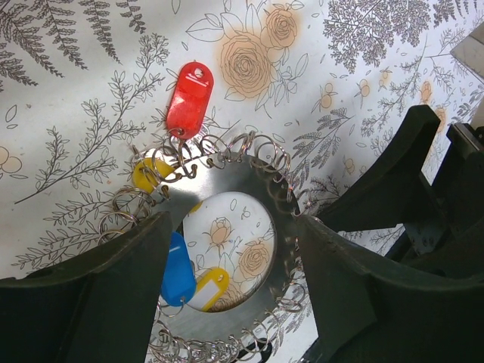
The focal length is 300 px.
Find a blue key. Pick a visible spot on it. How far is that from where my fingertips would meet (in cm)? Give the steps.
Where the fingertips would meet: pixel (233, 220), depth: about 14.9 cm
Blue key: pixel (178, 285), depth: about 18.3 cm
Forward = object depth - fingertip depth = 18.3 - 14.9 = 3.4 cm
Right of the fingertips: about -3.4 cm
Down from the fingertips: about 4.5 cm
Distance = sqrt(forward^2 + right^2 + down^2) = sqrt(3.4^2 + (-3.4)^2 + 4.5^2) = 6.6 cm
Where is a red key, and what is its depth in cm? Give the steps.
Location: (193, 87)
Edge pixels: (179, 137), (201, 63)
Span in pixels = sqrt((201 - 179)^2 + (137 - 63)^2) = 77 px
Real span: about 4.8 cm
Distance = focal length * real span / span in pixels = 300 * 4.8 / 77 = 18.7 cm
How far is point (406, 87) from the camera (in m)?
0.29
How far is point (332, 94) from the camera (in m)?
0.24
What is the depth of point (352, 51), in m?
0.25
